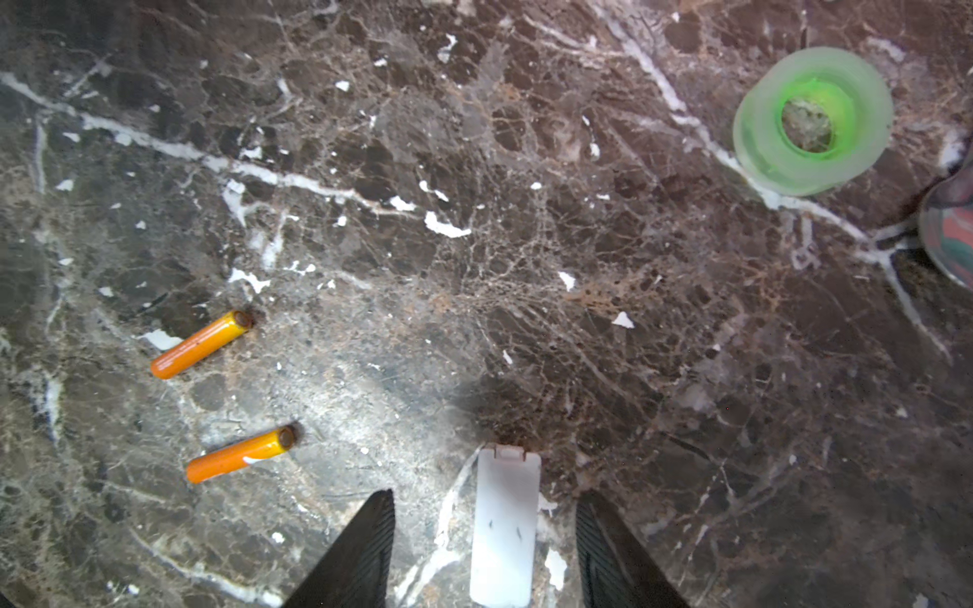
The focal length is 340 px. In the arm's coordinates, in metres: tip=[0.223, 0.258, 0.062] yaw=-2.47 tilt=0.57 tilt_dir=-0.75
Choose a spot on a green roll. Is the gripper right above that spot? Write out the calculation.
Green roll: pixel (826, 79)
Going straight down, the gripper lands at: (489, 461)
Gap right in the image ~ 0.134 m
Gap up in the image ~ 0.140 m
Image right, in the arm's axes = (cos(yaw), sin(yaw)) = (cos(-2.47), sin(-2.47)) = (-0.783, -0.622)
Image up, in the arm's axes = (-sin(yaw), cos(yaw)) = (0.622, -0.783)
Move = gap right * image right + gap up * image up = 0.134 * (-0.783, -0.622) + 0.140 * (0.622, -0.783) = (-0.018, -0.193) m
Goal = tip + move = (0.223, 0.258) + (-0.018, -0.193) = (0.205, 0.065) m
Distance to move = sqrt((-0.018)**2 + (-0.193)**2) = 0.194 m
Lined up (within 0.02 m)? 0.194 >= 0.02, so no
